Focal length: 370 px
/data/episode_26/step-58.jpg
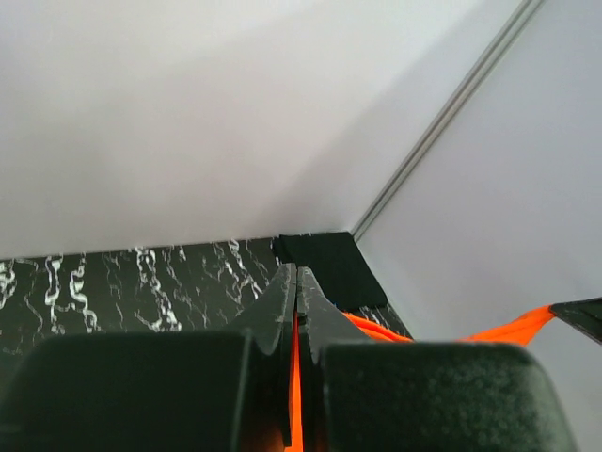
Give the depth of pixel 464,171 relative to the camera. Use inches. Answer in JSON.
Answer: {"value_in": 35.3}
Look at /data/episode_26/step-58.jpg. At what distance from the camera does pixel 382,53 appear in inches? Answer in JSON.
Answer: {"value_in": 27.2}
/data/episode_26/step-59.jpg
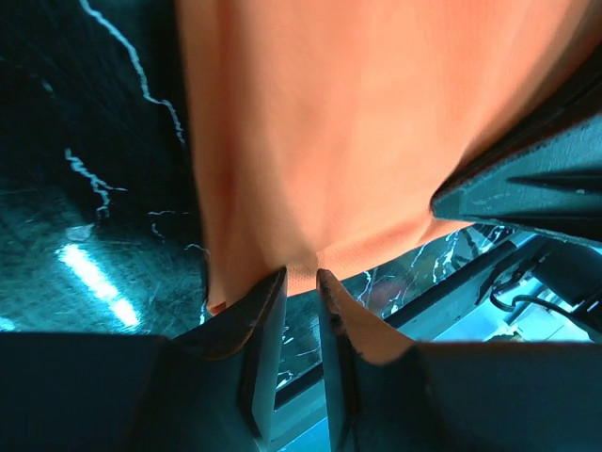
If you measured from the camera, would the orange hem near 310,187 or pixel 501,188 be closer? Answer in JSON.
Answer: {"value": "orange hem near 310,187"}
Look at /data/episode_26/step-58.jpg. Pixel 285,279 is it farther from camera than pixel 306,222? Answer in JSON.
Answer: {"value": false}
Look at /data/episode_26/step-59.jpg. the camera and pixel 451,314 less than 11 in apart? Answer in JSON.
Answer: {"value": false}
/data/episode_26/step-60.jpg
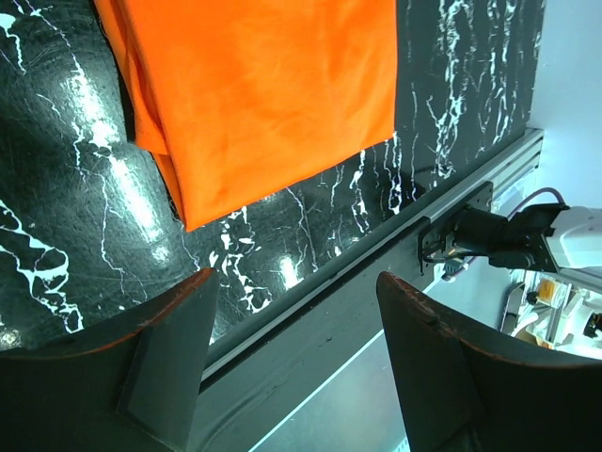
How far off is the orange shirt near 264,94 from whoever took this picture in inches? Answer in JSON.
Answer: {"value_in": 10.2}
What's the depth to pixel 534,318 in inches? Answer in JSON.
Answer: {"value_in": 43.5}
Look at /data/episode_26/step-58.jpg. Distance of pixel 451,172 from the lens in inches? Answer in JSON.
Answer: {"value_in": 36.3}
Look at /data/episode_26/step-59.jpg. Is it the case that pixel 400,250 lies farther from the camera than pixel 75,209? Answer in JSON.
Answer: {"value": true}
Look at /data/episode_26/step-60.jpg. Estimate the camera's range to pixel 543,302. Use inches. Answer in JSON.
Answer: {"value_in": 40.5}
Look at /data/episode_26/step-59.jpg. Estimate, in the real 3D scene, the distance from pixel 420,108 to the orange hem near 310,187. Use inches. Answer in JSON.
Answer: {"value_in": 2.0}
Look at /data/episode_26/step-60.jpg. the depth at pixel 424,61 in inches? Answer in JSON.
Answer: {"value_in": 16.0}
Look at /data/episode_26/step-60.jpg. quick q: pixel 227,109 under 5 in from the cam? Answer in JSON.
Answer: {"value": false}
